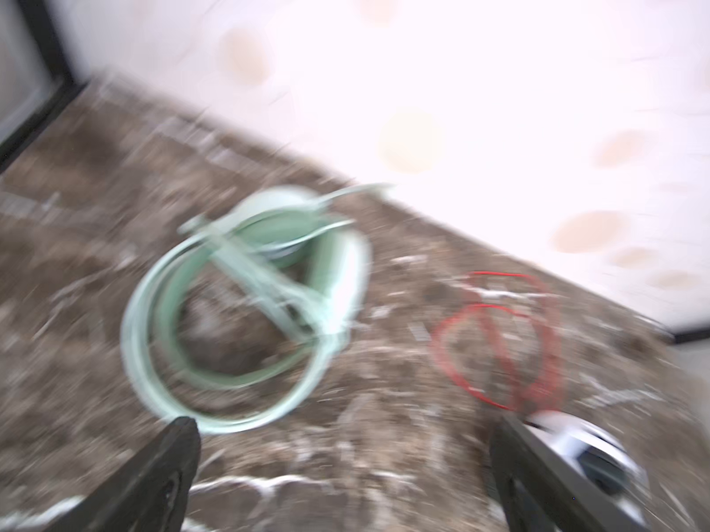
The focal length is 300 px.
the spot at pixel (555, 309) depth estimate = 54cm
the spot at pixel (472, 275) camera depth = 49cm
the spot at pixel (426, 369) distance to camera = 38cm
the spot at pixel (219, 308) camera range = 31cm
sensor-to-spot at pixel (44, 124) distance = 31cm
